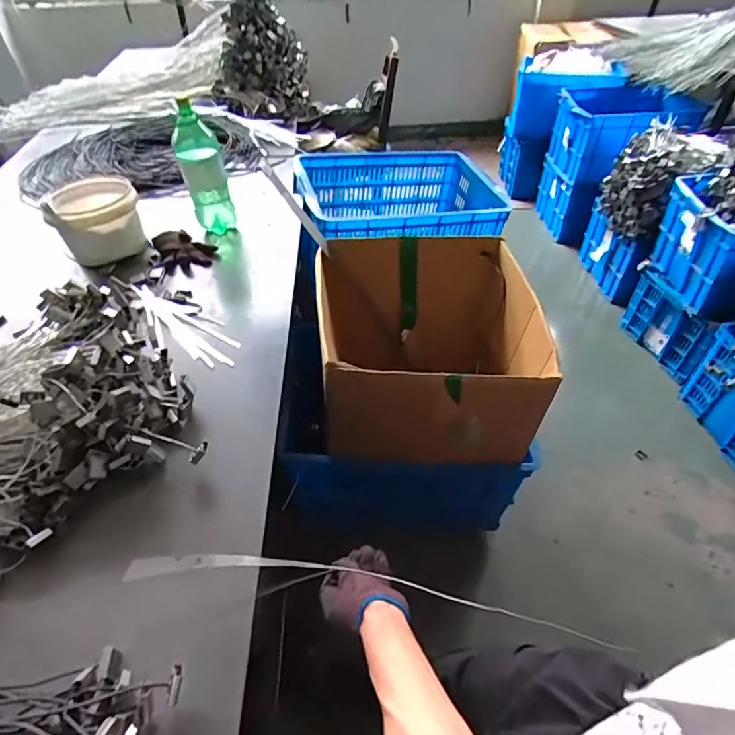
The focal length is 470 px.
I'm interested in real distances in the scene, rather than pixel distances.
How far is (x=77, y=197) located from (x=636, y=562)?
189.0 centimetres

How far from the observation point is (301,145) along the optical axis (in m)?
1.84

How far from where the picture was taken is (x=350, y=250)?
1.23 m

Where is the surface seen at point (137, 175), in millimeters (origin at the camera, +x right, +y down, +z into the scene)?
(-770, -642, 1565)

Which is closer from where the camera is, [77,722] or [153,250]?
[77,722]

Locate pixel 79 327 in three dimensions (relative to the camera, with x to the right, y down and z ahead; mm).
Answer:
(-487, -68, 792)

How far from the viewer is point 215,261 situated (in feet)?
3.90

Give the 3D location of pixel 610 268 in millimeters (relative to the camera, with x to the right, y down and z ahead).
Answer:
(1225, -502, 2361)

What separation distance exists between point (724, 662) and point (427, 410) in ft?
2.22

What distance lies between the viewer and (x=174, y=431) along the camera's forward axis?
80.0 cm

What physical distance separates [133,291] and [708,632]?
174.2 cm

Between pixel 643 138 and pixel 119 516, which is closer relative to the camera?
pixel 119 516

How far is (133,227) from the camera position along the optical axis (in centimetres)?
117.6

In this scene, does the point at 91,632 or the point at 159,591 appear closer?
the point at 159,591

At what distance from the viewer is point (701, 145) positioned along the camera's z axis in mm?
2149

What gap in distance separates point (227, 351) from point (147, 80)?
2.10 meters

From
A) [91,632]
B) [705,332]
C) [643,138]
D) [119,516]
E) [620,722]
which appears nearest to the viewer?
[620,722]

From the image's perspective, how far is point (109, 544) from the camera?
2.258 feet

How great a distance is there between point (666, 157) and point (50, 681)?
2.61 meters

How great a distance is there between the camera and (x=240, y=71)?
1950 millimetres

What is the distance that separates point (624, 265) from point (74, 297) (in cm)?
228.7

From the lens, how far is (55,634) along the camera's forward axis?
0.61 metres

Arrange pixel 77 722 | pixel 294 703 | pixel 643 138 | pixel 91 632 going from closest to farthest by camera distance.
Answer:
pixel 77 722
pixel 91 632
pixel 294 703
pixel 643 138
